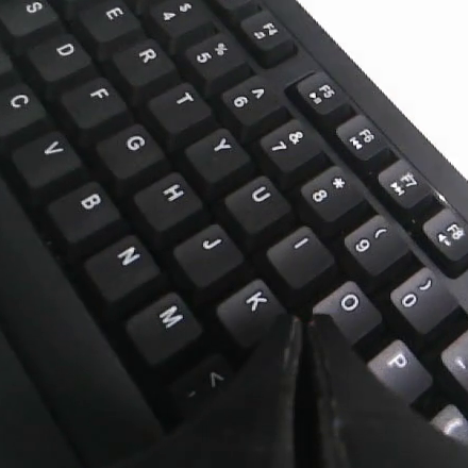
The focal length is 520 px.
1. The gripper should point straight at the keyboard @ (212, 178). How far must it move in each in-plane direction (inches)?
Left: 0.9 inches and up: 1.5 inches.
